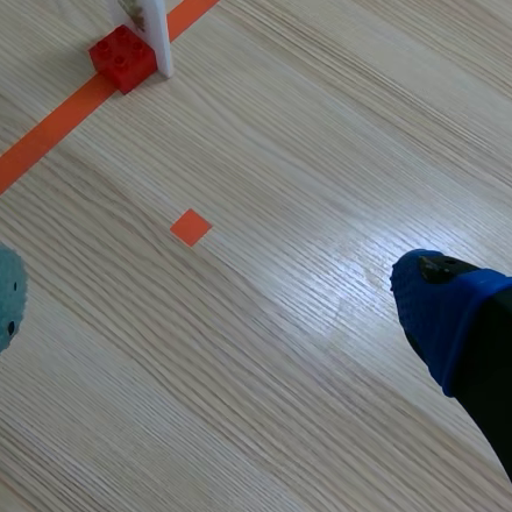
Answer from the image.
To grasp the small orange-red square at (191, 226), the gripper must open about 0.019 meters.
